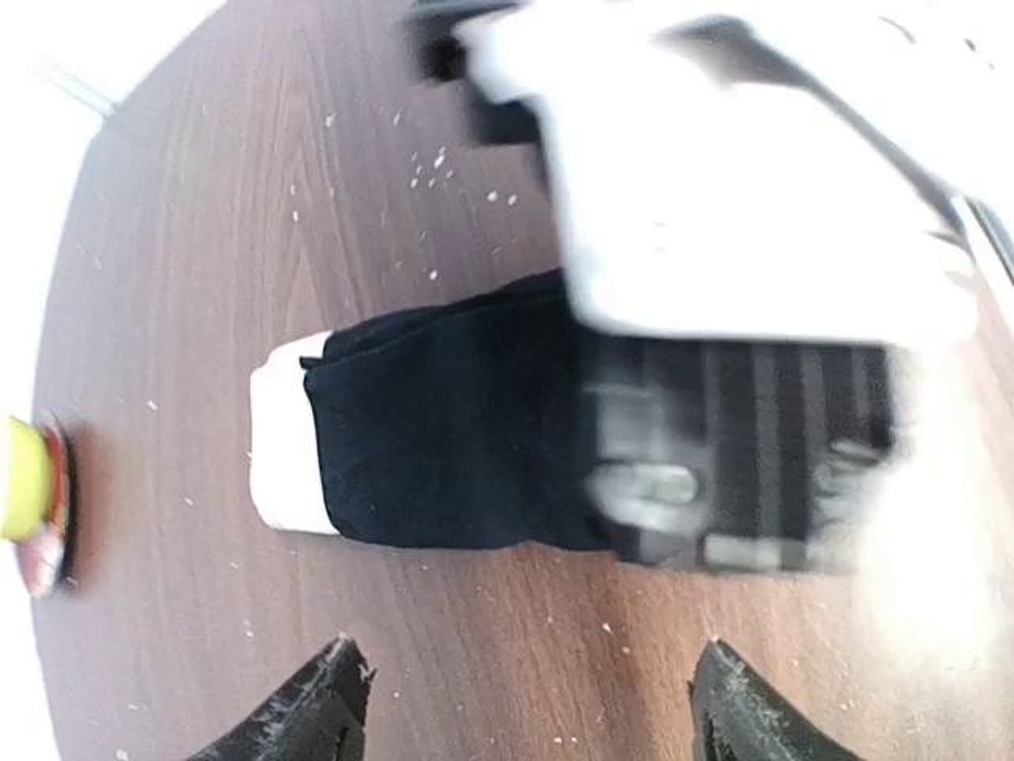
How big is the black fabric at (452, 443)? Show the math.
True span ≈ 8.8 cm
Endpoints: (435, 307), (466, 548)
Span in pixels = √((466 - 435)² + (548 - 307)²) = 243 px
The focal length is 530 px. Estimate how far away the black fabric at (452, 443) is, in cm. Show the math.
Distance from the camera = focal length · true span / span in pixels = 530 · 8.8 / 243 = 19.2 cm
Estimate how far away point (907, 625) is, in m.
0.126
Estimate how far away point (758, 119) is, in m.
0.046
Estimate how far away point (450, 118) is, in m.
0.237
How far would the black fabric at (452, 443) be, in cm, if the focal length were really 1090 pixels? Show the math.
Distance from the camera = focal length · true span / span in pixels = 1090 · 8.8 / 243 = 39.5 cm
